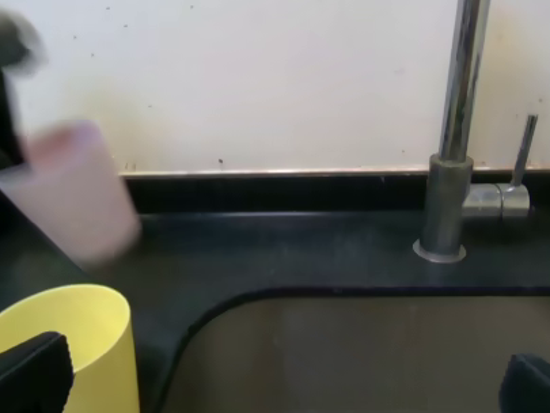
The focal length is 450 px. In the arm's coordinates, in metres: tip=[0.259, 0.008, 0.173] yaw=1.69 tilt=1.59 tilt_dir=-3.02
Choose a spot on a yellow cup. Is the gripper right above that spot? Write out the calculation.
Yellow cup: at (103, 390)
Going straight down, the gripper lands: below the picture
Gap right in the picture ≈ -0.100 m
Gap up in the picture ≈ 0.083 m
Picture right, in the arm's axes = (cos(yaw), sin(yaw)) = (cos(1.69), sin(1.69)) = (-0.119, 0.993)
Picture up, in the arm's axes = (-sin(yaw), cos(yaw)) = (-0.993, -0.119)
Move = gap right * picture right + gap up * picture up = -0.100 * (-0.119, 0.993) + 0.083 * (-0.993, -0.119) = (-0.071, -0.109) m
Target = tip + move = (0.259, 0.008) + (-0.071, -0.109) = (0.188, -0.101) m
Length of the move = sqrt((-0.071)^2 + (-0.109)^2) = 0.130 m
Lined up (within 0.02 m)? 0.130 >= 0.02, so no
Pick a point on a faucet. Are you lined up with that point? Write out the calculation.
Faucet: at (459, 112)
Going straight down, the gripper lands: below the picture
Gap right in the picture ≈ 0.138 m
Gap up in the picture ≈ 0.304 m
Picture right, in the arm's axes = (cos(yaw), sin(yaw)) = (cos(1.69), sin(1.69)) = (-0.119, 0.993)
Picture up, in the arm's axes = (-sin(yaw), cos(yaw)) = (-0.993, -0.119)
Move = gap right * picture right + gap up * picture up = 0.138 * (-0.119, 0.993) + 0.304 * (-0.993, -0.119) = (-0.318, 0.101) m
Target = tip + move = (0.259, 0.008) + (-0.318, 0.101) = (-0.059, 0.109) m
Length of the move = sqrt((-0.318)^2 + 0.101^2) = 0.334 m
Lined up (within 0.02 m)? 0.334 >= 0.02, so no
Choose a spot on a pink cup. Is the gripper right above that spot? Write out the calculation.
Pink cup: at (76, 189)
Going straight down, the gripper lands: below the picture
Gap right in the picture ≈ -0.144 m
Gap up in the picture ≈ 0.192 m
Picture right, in the arm's axes = (cos(yaw), sin(yaw)) = (cos(1.69), sin(1.69)) = (-0.119, 0.993)
Picture up, in the arm's axes = (-sin(yaw), cos(yaw)) = (-0.993, -0.119)
Move = gap right * picture right + gap up * picture up = -0.144 * (-0.119, 0.993) + 0.192 * (-0.993, -0.119) = (-0.174, -0.166) m
Target = tip + move = (0.259, 0.008) + (-0.174, -0.166) = (0.085, -0.158) m
Length of the move = sqrt((-0.174)^2 + (-0.166)^2) = 0.240 m
Lined up (within 0.02 m)? 0.240 >= 0.02, so no
